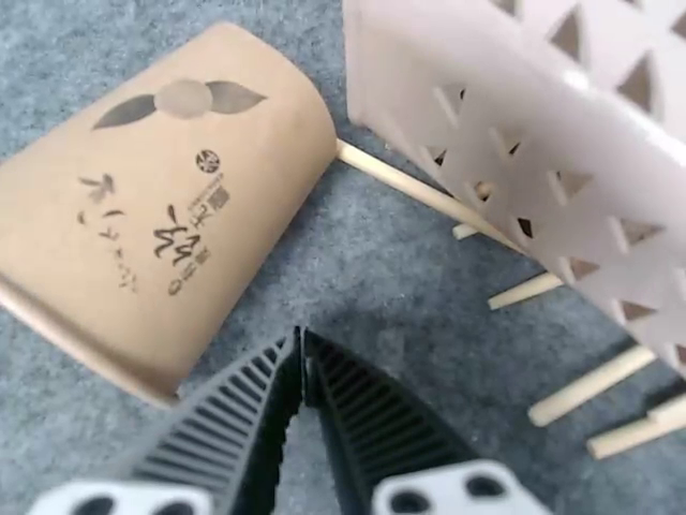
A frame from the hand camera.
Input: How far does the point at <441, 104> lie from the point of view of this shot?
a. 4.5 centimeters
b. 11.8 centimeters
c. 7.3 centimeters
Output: b. 11.8 centimeters
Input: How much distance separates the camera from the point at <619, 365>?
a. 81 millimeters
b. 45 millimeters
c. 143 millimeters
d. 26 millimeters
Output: c. 143 millimeters
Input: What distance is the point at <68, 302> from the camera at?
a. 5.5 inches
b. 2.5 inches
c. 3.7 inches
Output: c. 3.7 inches
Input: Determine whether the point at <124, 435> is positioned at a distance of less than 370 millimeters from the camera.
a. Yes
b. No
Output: a. Yes
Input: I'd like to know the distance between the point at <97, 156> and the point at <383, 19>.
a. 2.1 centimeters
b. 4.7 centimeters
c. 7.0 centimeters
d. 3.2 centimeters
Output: c. 7.0 centimeters
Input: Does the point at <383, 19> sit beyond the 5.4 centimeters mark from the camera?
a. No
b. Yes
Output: b. Yes
